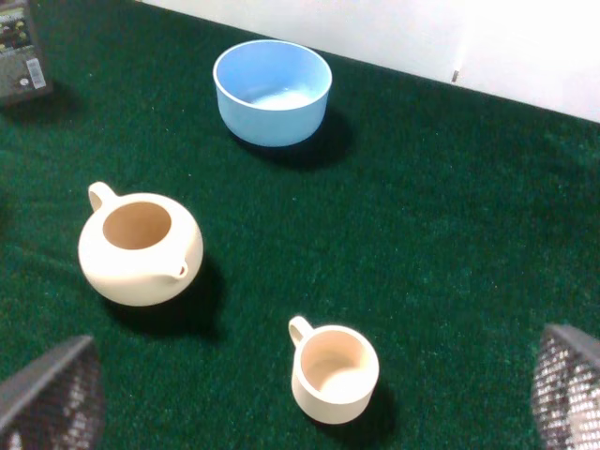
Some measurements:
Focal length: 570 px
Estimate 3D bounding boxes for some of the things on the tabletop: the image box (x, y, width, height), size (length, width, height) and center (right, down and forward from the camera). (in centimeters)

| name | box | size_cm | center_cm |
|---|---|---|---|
| cream teapot | [78, 182, 125, 125] | [9.0, 8.4, 6.0] | [-11.7, 2.0, 43.5] |
| beige cup | [289, 316, 90, 108] | [6.5, 5.7, 4.1] | [2.1, 10.1, 39.0] |

